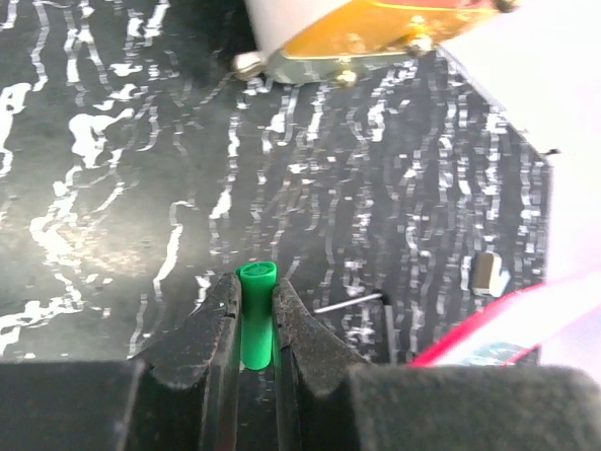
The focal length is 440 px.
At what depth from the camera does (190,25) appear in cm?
37.7

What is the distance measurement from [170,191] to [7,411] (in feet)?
1.104

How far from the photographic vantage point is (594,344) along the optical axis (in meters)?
0.795

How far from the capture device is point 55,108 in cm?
29.6

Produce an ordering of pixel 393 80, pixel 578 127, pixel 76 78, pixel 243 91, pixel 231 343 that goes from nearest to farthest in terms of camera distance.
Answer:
pixel 231 343 < pixel 76 78 < pixel 243 91 < pixel 393 80 < pixel 578 127

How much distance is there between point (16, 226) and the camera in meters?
0.275

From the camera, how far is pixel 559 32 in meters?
0.642

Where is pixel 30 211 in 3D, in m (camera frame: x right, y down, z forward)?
(-0.183, -0.010, 0.281)

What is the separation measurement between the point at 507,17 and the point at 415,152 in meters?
0.231

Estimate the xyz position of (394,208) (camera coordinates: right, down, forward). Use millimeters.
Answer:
(116, -21, 560)

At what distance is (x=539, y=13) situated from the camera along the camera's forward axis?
616 millimetres

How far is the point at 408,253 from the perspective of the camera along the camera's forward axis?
0.574m

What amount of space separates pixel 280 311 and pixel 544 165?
3.088 ft

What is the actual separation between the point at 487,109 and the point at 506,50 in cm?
9.9

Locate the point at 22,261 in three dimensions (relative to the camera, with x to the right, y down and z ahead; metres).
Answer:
(-0.185, 0.024, 0.276)

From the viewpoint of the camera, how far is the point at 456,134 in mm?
679

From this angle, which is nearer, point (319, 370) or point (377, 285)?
point (319, 370)

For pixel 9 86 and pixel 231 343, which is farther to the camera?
pixel 9 86

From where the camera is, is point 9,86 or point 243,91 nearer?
point 9,86

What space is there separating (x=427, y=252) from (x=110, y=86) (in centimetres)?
44.1

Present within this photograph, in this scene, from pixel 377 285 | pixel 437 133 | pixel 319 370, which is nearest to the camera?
pixel 319 370

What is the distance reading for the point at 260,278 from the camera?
0.140 metres

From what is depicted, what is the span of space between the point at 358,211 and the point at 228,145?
0.604 feet
